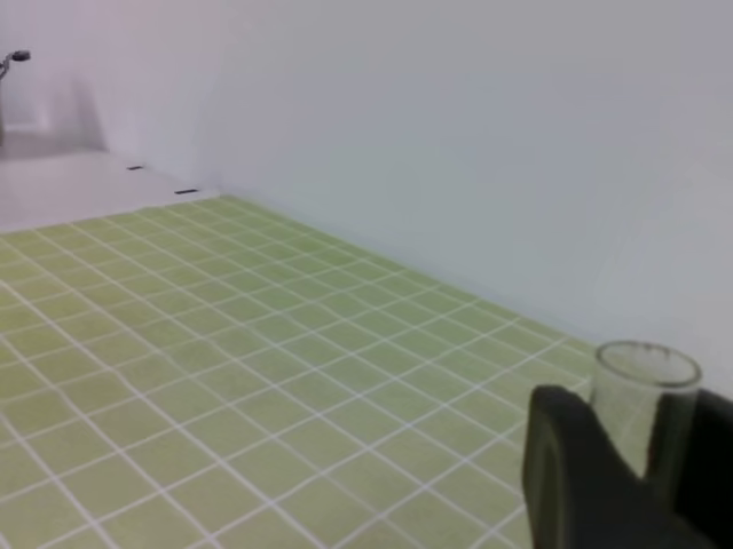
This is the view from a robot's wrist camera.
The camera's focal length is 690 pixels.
Question: Give the depth of the spot at (167, 345) relative to the camera. In mm, please. Answer in JSON.
Answer: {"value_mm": 535}

Question: please estimate depth for the spot at (717, 126)
In mm, please. Answer in JSON.
Answer: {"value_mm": 500}

Question: depth of the spot at (683, 328)
In mm, please. Answer in JSON.
Answer: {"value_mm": 553}

Question: Based on this photo, what's the distance between the spot at (249, 453) and the spot at (717, 126) in mm? Answer in JSON.
Answer: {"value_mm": 396}

Question: Less than 580 millimeters from the camera: is that where the spot at (249, 453) is? Answer in JSON.
Answer: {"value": true}

Question: The spot at (167, 345) and the spot at (683, 328): distance in mm? Answer in JSON.
Answer: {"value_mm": 402}

